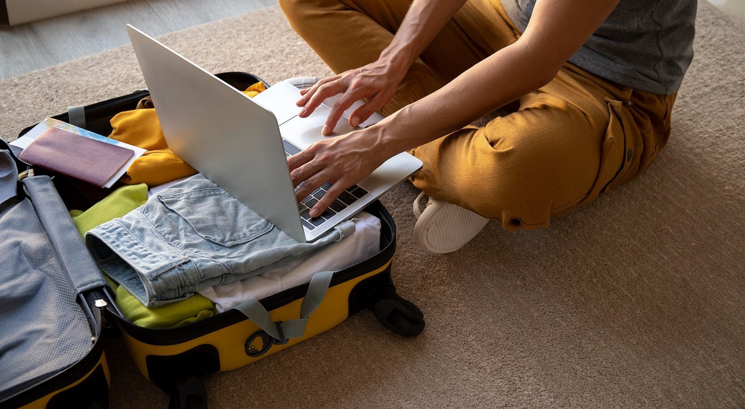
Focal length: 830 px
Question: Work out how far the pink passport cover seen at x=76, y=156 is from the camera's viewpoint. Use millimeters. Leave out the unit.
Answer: 1103

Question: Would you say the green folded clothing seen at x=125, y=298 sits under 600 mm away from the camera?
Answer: no

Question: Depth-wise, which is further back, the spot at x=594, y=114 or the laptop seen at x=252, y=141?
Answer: spot at x=594, y=114

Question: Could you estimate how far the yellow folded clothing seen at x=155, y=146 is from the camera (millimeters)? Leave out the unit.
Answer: 1151

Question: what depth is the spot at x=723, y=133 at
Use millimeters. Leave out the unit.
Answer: 1410

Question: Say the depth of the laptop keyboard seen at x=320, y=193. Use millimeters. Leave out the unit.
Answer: 1051

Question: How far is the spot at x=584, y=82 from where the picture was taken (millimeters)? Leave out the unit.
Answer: 1144

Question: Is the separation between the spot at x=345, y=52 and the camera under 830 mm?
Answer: no

